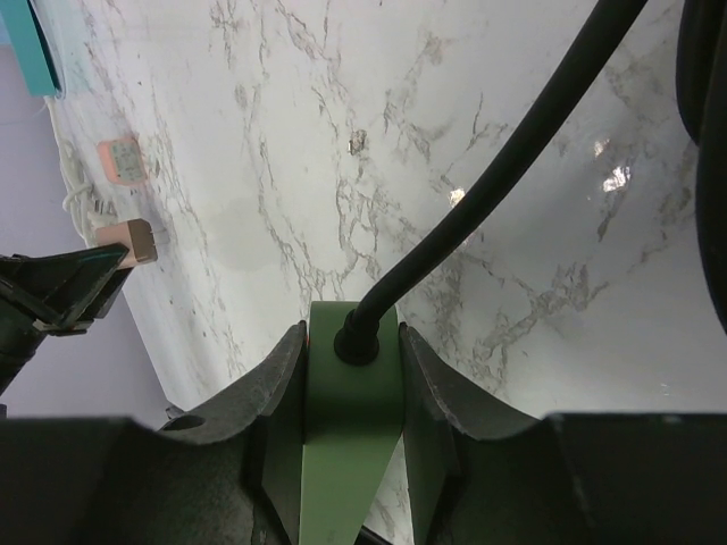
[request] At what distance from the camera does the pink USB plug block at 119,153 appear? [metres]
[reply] 0.406 meters
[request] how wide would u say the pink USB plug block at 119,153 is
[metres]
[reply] 0.037 meters
